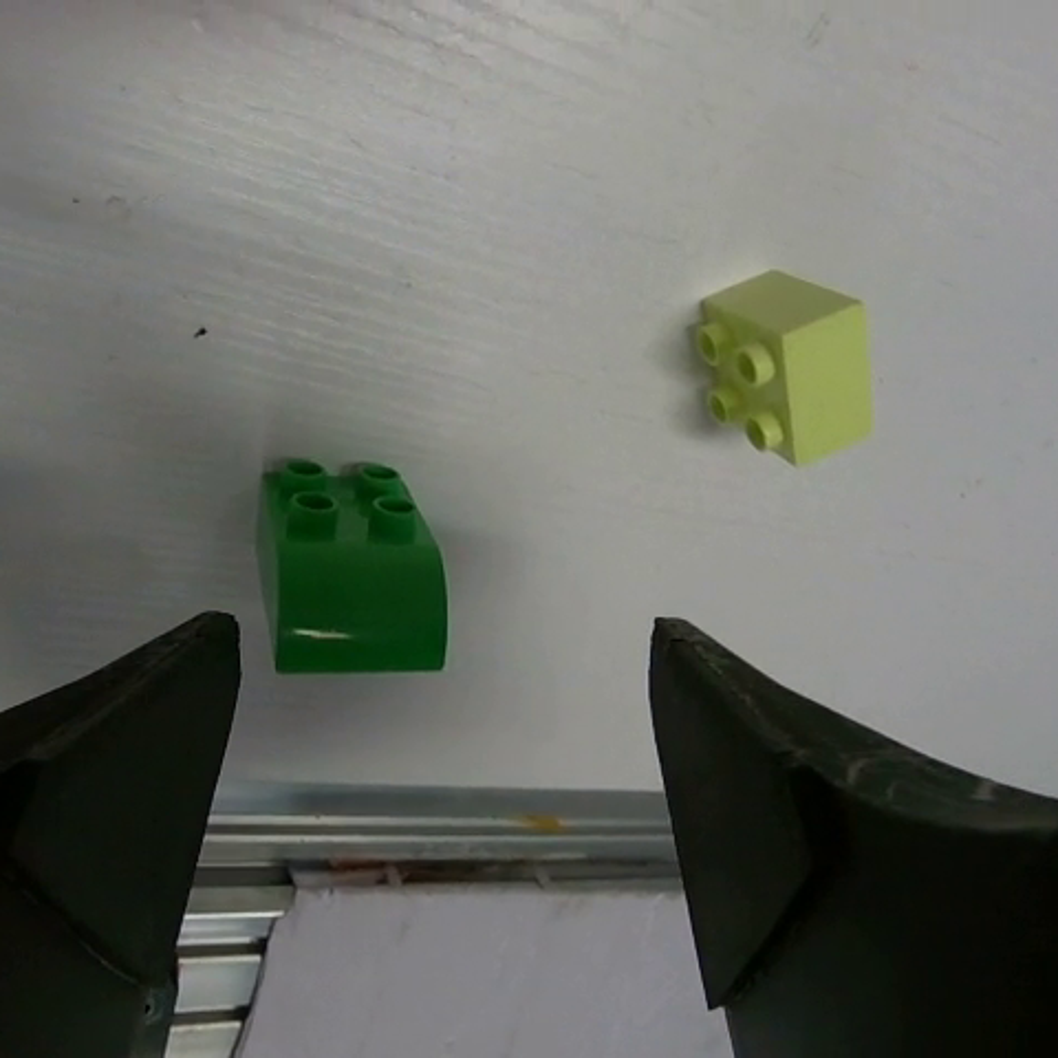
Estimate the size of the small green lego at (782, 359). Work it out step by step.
Actual span ~ 4.3 cm
Edges: (776, 271), (789, 460)
Span in pixels = sqrt((789 - 776)**2 + (460 - 271)**2) = 189 px
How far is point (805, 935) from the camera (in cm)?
7.9
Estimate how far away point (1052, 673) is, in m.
0.305
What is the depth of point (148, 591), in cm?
19.2
